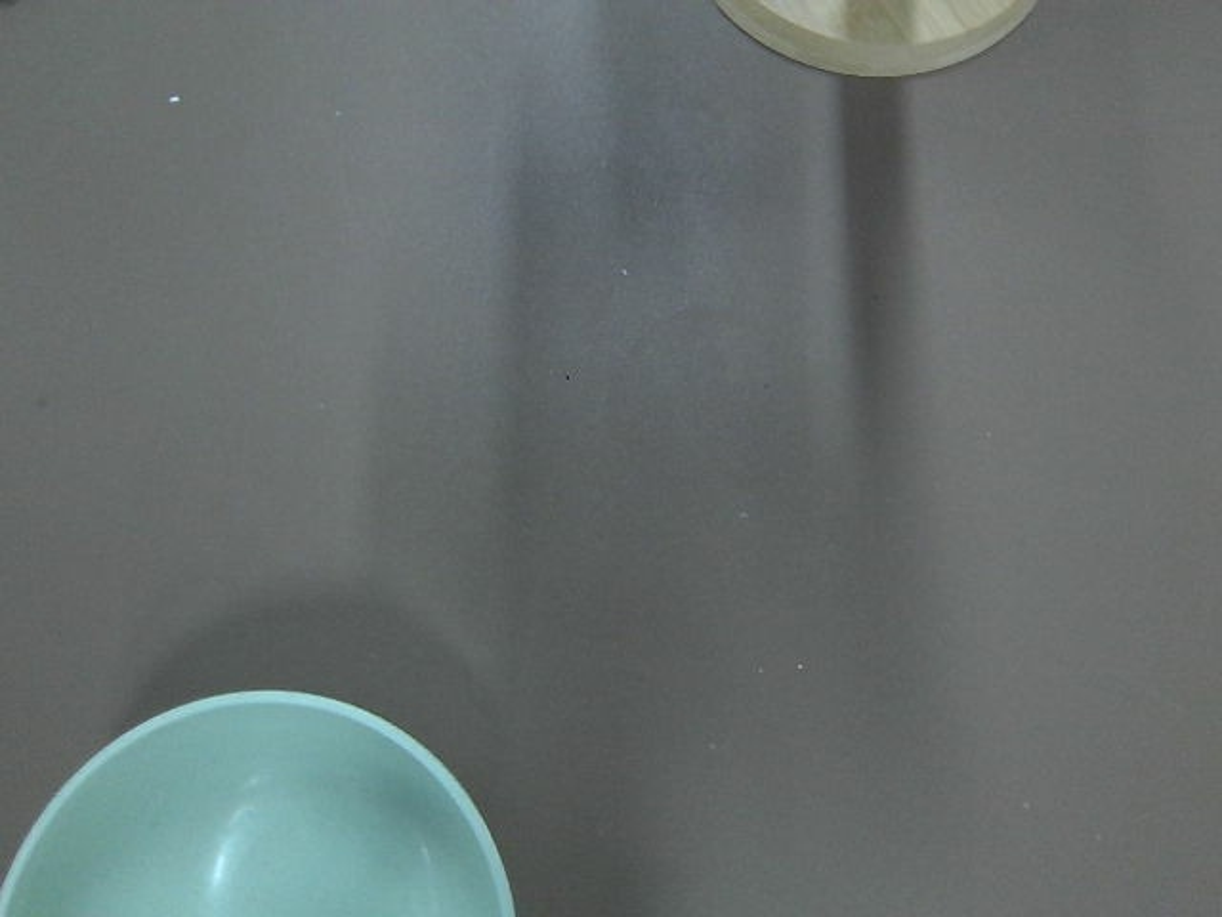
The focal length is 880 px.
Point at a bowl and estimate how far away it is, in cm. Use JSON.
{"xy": [270, 803], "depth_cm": 27.8}
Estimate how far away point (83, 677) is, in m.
0.291
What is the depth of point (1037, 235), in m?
0.321
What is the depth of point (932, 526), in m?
0.301
